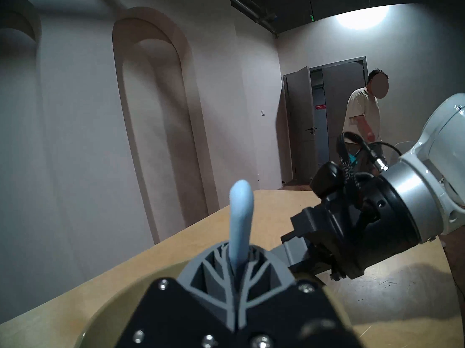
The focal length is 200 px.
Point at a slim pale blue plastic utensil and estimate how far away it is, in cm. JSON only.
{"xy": [239, 211], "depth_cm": 8.7}
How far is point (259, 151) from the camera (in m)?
3.327
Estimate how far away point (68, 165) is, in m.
1.060
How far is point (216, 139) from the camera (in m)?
2.101
